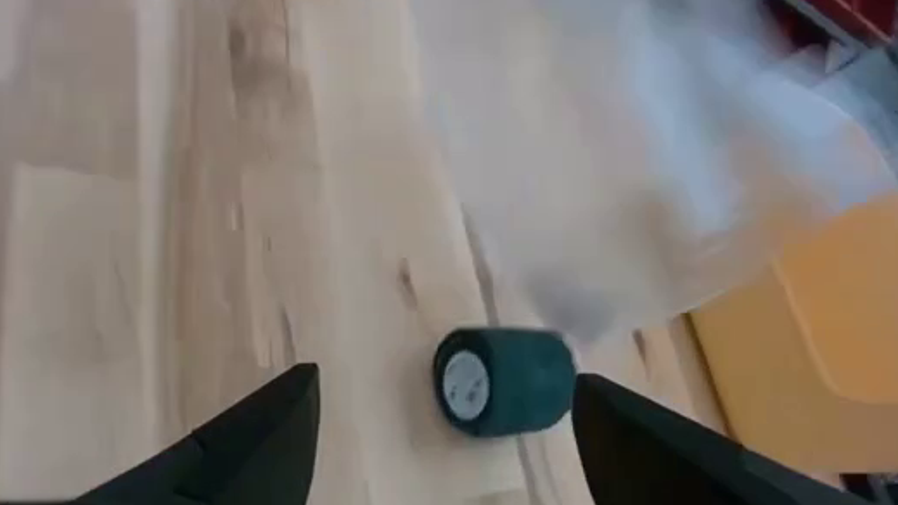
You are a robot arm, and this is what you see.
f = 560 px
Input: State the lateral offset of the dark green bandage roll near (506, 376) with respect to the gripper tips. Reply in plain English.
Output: To line the gripper up with the dark green bandage roll near (506, 376), it needs to move 3.4 centimetres to the right.
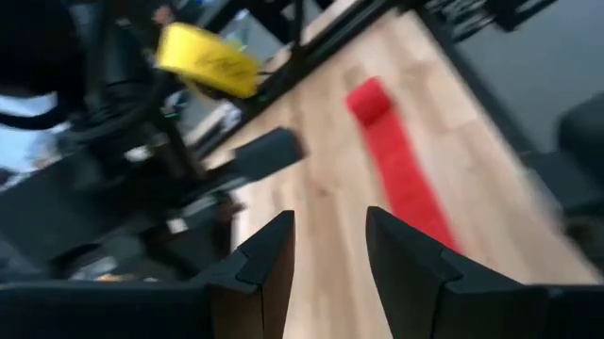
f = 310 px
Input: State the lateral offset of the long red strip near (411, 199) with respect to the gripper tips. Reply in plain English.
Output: To line the gripper up with the long red strip near (411, 199), it needs to move 10.5 centimetres to the right.
